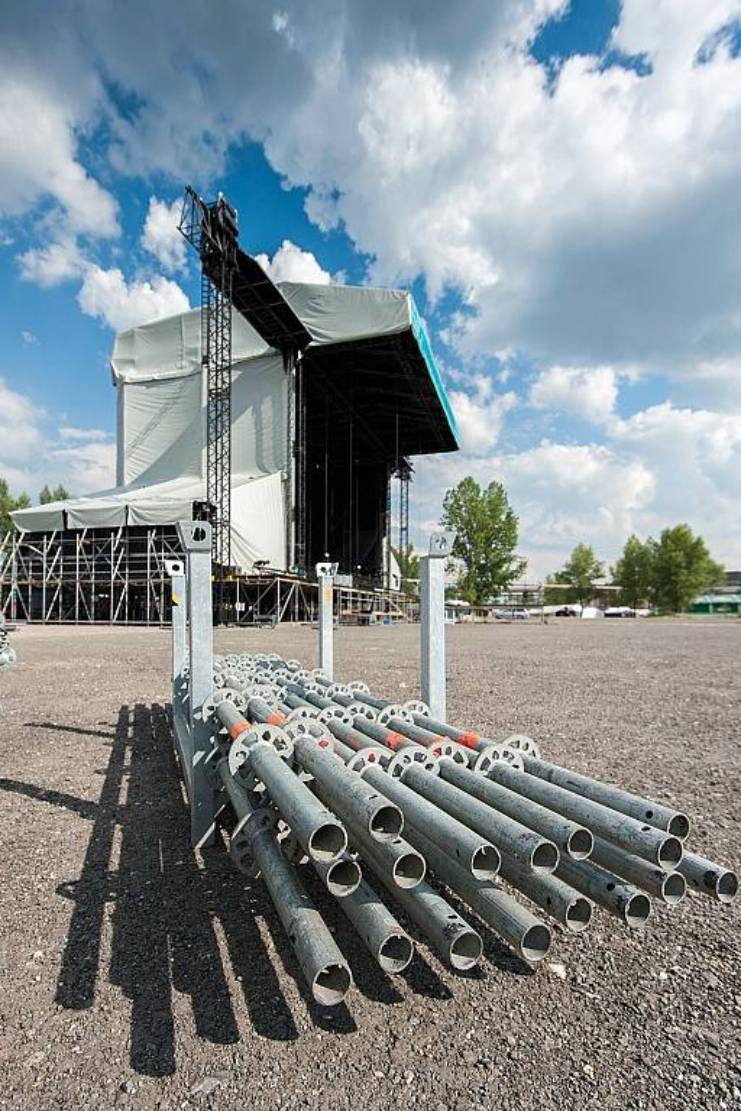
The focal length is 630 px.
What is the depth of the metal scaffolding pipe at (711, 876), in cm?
203.5
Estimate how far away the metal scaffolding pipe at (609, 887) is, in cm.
209.0
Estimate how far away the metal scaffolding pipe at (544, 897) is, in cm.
202.5
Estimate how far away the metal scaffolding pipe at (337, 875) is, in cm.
195.8
